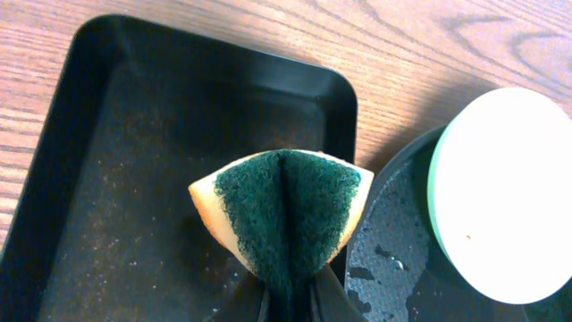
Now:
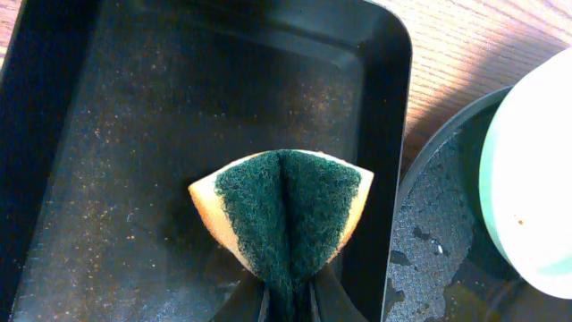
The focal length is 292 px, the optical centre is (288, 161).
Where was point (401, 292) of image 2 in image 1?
[368, 304]
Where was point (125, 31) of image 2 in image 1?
[129, 96]
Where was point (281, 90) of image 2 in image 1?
[257, 136]
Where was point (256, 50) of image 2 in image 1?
[235, 105]
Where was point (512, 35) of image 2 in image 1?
[450, 80]
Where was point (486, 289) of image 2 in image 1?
[444, 297]
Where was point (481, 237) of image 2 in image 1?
[436, 252]
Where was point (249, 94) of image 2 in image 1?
[230, 141]
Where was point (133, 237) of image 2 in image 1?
[135, 263]
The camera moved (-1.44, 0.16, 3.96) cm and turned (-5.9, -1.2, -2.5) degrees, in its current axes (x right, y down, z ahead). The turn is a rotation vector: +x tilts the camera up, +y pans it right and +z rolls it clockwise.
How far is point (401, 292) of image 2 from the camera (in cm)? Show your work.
In image 1: (368, 304)
Lens distortion: small
Corrected for the turn = (368, 304) rotated by (5.9, 1.2, 2.5) degrees = (365, 272)
Shift in x = 365 - 401 = -36 px
Pixels from centre = 365 - 288 = 77 px
Depth = (focal length * move right - pixels from centre * move ahead) / shift = (292 * (-1.44) - 77 * 3.96) / (-36) = (-420.48 - 304.92) / (-36) = -725.4 / (-36) = 20.1 cm
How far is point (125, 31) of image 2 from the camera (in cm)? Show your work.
In image 1: (129, 96)
Lens distortion: small
Corrected for the turn = (129, 96) rotated by (5.9, 1.2, 2.5) degrees = (136, 58)
Shift in y = 58 - 31 = 27 px
Pixels from centre = 58 - 161 = -103 px
Depth = (focal length * move down - pixels from centre * move ahead) / shift = (292 * 0.16 - (-103) * 3.96) / 27 = (46.72 - (-407.88)) / 27 = 454.6 / 27 = 16.8 cm
